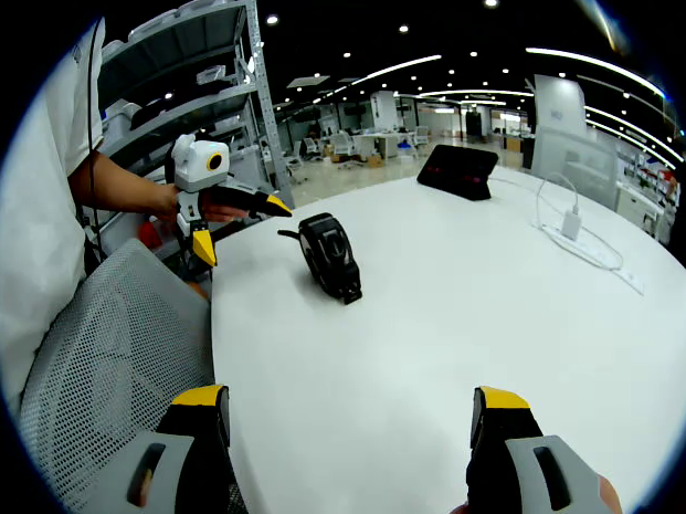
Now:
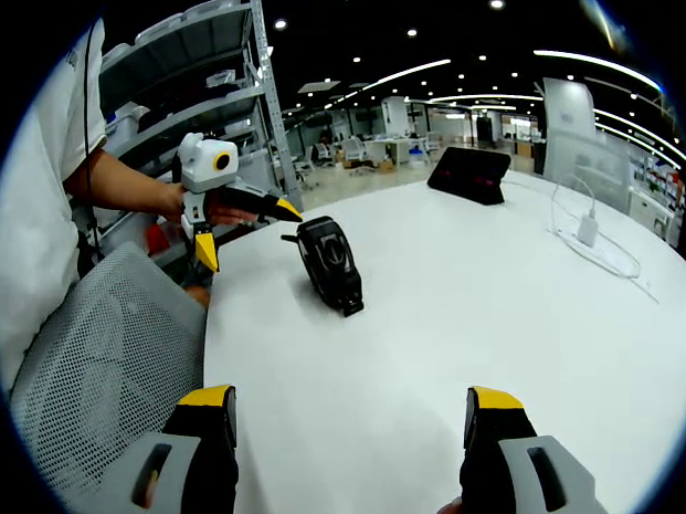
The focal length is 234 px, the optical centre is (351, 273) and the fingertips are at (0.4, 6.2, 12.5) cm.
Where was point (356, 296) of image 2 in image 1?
[355, 286]
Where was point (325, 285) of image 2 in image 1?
[326, 276]
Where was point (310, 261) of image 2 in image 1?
[313, 254]
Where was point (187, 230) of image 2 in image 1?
[183, 228]
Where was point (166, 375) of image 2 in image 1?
[172, 368]
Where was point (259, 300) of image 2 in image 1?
[260, 292]
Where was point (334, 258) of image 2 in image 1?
[335, 251]
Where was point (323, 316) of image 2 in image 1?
[323, 305]
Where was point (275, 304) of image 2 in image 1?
[276, 295]
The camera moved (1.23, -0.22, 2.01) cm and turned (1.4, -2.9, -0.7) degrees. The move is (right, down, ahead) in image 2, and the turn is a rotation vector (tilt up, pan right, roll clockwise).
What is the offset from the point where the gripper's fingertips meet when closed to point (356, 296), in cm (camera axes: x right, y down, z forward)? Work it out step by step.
Match in image 1: (355, 286)
Lens distortion: small
Without the rotation = (355, 286) rotated by (-1.4, 2.9, 0.7) degrees = (367, 292)
Shift in x = 367 - 356 = 11 px
Pixels from centre = 367 - 351 = 16 px
Depth = (focal length * move right - pixels from centre * move ahead) / shift = (234 * 1.23 - 16 * 2.01) / 11 = (287.82 - 32.16) / 11 = 255.66 / 11 = 23.2 cm
Right of the camera = (x - centre x) * depth / focal length = (356 - 351) * 23.2 / 234 = 0.5 cm
Down from the camera = (y - centre y) * depth / focal length = (296 - 273) * 23.2 / 234 = 2.3 cm
From the fingertips = (right, down, depth) - fingertips = (0.5, 2.3, 23.2) - (0.4, 6.2, 12.5) = (0.1, -3.9, 10.7) cm
Would closing now pinch that exact spot? no
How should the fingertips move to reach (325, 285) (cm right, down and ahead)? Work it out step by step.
Match in image 1: (326, 276)
Lens distortion: small
Without the rotation = (326, 276) rotated by (-1.4, 2.9, 0.7) degrees = (338, 281)
Shift in x = 338 - 325 = 13 px
Pixels from centre = 338 - 351 = -13 px
Depth = (focal length * move right - pixels from centre * move ahead) / shift = (234 * 1.23 - (-13) * 2.01) / 13 = (287.82 - (-26.13)) / 13 = 313.95 / 13 = 24.1 cm
Right of the camera = (x - centre x) * depth / focal length = (325 - 351) * 24.1 / 234 = -2.7 cm
Down from the camera = (y - centre y) * depth / focal length = (285 - 273) * 24.1 / 234 = 1.2 cm
From the fingertips = (right, down, depth) - fingertips = (-2.7, 1.2, 24.1) - (0.4, 6.2, 12.5) = (-3.1, -5.0, 11.6) cm
Would closing now pinch that exact spot? no
